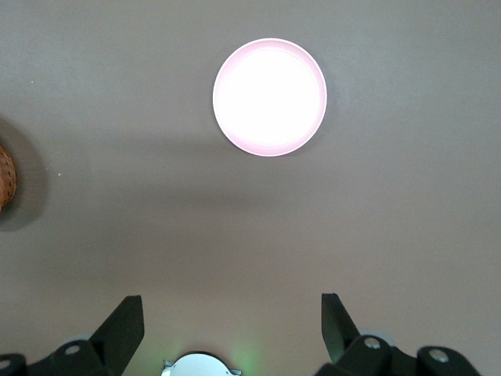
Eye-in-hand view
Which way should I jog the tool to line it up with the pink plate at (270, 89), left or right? right
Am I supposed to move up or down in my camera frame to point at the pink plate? up
